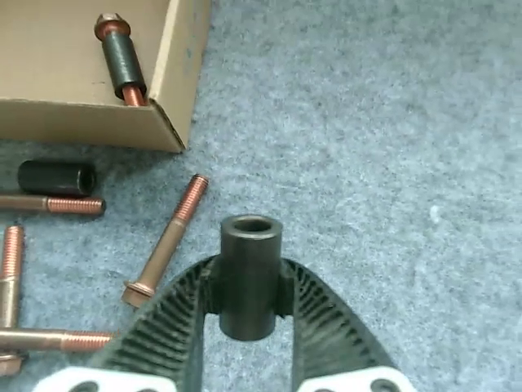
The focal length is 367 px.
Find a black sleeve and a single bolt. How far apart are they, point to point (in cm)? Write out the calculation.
Black sleeve: pixel (249, 282), depth ~ 10.8 cm
Single bolt: pixel (167, 240), depth ~ 18.9 cm
Offset across the image ~ 4.7 cm
Depth offset = 18.9 - 10.8 = 8.1 cm
Total distance = sqrt(offset across the image**2 + depth offset**2) = sqrt(4.7**2 + 8.1**2) = 9.4 cm
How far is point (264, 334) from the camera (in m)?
0.12
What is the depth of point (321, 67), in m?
0.23
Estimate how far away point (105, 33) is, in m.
0.22
